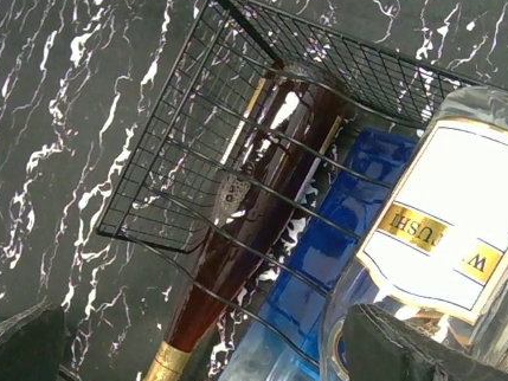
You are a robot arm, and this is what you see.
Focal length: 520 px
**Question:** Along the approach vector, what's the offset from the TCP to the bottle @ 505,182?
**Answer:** 81 millimeters.

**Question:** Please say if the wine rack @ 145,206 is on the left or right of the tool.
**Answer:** Left.

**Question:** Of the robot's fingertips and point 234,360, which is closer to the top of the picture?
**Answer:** The robot's fingertips.

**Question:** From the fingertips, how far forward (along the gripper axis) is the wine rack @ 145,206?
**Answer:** 311 millimeters.

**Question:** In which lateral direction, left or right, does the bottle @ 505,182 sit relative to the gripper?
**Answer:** Right.

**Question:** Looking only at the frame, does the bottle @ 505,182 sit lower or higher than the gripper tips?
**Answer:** Higher.

